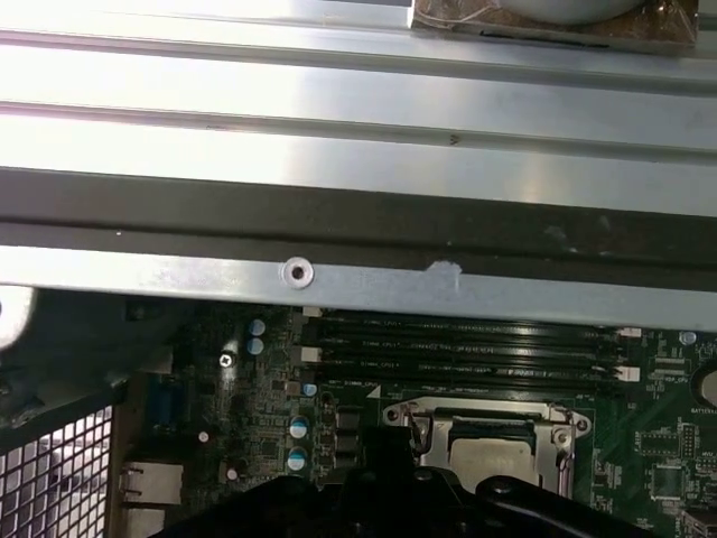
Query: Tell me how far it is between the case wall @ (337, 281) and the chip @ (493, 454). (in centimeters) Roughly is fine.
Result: 18 cm
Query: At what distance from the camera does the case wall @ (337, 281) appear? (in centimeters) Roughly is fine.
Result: 7 cm
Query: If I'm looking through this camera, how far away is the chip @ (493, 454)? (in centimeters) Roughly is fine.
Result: 21 cm
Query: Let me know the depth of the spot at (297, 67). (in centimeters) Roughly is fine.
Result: 25 cm
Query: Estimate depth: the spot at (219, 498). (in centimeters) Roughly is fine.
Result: 21 cm
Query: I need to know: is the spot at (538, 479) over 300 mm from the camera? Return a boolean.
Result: False
